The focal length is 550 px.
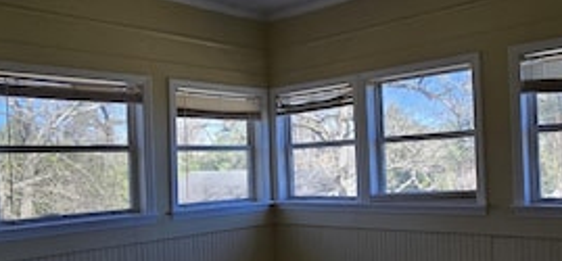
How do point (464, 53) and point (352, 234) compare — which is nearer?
point (464, 53)

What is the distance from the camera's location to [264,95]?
4486 mm

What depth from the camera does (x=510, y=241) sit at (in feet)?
9.97

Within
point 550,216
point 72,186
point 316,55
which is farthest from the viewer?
point 316,55

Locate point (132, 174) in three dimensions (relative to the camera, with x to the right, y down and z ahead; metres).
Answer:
(-0.95, 0.30, 3.67)

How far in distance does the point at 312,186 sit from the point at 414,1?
5.21 ft

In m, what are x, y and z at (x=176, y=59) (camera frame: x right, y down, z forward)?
(-0.70, -0.48, 3.92)

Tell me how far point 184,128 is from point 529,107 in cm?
230

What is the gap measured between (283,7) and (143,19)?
1.10 meters

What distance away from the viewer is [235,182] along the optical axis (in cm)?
430

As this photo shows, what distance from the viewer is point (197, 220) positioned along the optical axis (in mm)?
3923

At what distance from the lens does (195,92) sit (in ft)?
13.2

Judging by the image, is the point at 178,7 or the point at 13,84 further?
the point at 178,7

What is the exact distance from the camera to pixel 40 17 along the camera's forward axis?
10.8 ft

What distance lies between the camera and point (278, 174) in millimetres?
4430

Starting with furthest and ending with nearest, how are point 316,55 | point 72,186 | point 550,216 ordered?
point 316,55
point 72,186
point 550,216

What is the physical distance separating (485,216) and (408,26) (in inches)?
51.8

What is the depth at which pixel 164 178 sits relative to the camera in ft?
12.4

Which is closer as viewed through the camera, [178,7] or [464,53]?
[464,53]

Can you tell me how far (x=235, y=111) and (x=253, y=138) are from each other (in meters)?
0.29

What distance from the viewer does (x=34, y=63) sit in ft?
10.7

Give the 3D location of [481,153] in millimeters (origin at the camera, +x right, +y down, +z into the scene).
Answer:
(1193, 138, 3175)

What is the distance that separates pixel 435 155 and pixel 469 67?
1.96 ft
